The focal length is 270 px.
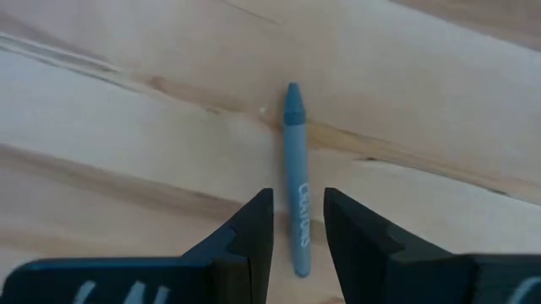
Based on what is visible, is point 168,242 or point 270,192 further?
point 168,242

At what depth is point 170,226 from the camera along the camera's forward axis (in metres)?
0.124

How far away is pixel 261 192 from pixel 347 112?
0.140 feet

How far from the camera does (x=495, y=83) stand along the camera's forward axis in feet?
0.311

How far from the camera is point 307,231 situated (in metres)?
0.118

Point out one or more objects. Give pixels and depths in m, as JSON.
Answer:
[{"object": "blue crayon", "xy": [295, 177], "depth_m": 0.107}]

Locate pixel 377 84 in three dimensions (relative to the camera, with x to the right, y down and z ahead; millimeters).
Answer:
(35, -24, 96)

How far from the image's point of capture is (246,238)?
0.066 metres

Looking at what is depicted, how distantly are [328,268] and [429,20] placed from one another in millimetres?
112

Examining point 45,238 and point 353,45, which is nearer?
point 353,45

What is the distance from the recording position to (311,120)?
0.101 meters

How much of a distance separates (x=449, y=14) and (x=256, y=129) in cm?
7.3

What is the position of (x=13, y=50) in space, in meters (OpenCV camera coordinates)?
(-0.089, -0.035, 0.092)

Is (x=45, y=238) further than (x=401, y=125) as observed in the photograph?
Yes

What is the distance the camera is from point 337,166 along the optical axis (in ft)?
0.359

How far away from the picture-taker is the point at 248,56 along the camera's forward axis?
0.092 m

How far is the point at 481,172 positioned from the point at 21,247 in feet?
0.687

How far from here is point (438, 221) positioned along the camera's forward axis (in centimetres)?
12.0
